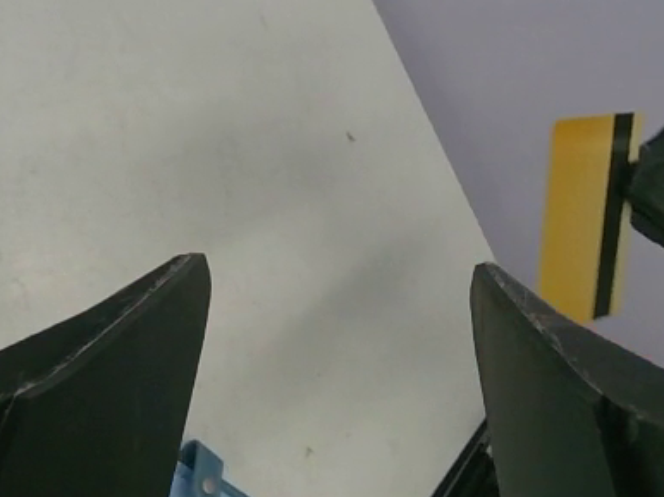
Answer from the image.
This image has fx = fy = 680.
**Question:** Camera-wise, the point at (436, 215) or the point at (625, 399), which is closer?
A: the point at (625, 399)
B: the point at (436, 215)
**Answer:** A: the point at (625, 399)

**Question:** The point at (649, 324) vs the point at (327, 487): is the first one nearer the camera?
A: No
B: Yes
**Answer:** A: No

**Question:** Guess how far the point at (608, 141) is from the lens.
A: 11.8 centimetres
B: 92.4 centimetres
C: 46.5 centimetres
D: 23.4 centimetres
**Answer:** D: 23.4 centimetres

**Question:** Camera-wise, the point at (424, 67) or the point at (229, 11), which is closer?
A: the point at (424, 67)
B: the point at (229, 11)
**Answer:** B: the point at (229, 11)

